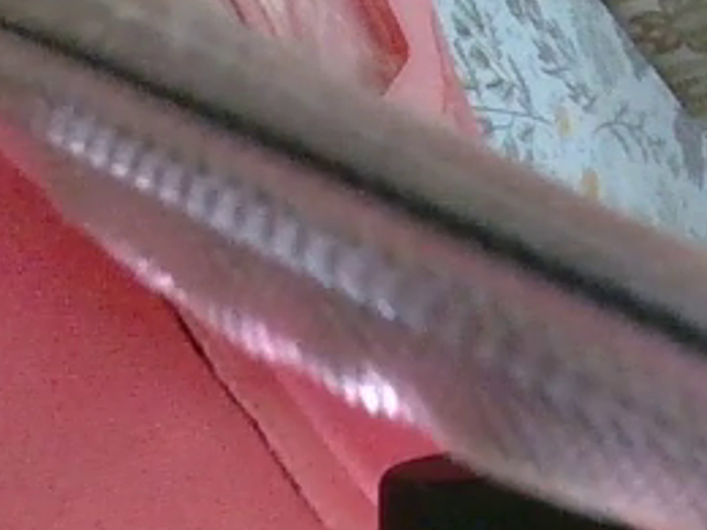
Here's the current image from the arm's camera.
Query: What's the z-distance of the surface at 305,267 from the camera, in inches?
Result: Roughly 2.7 in.
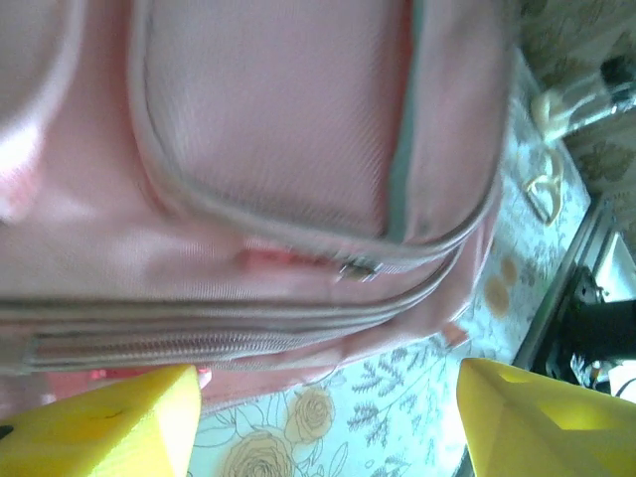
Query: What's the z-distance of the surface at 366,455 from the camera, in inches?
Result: Roughly 8.8 in.
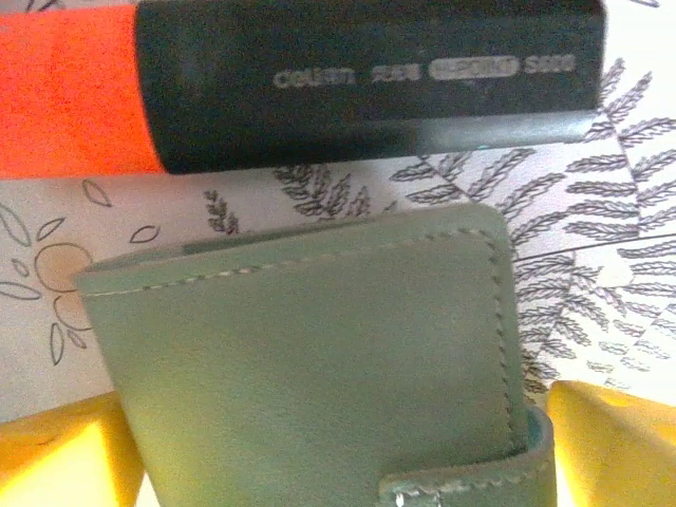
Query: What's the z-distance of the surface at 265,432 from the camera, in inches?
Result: Roughly 2.7 in.
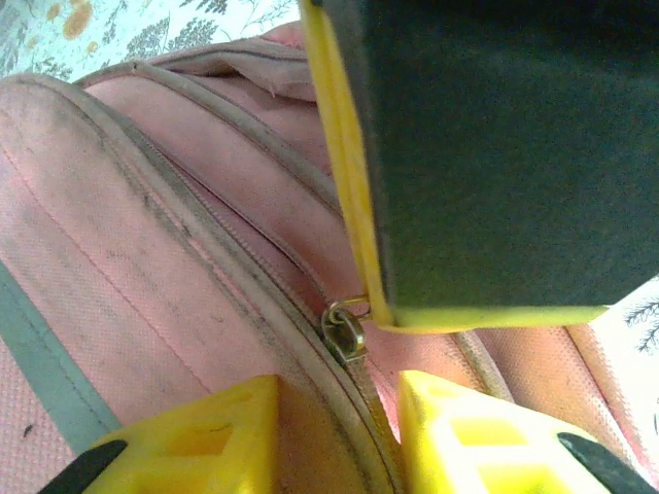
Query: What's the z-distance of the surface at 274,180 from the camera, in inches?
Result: Roughly 4.9 in.
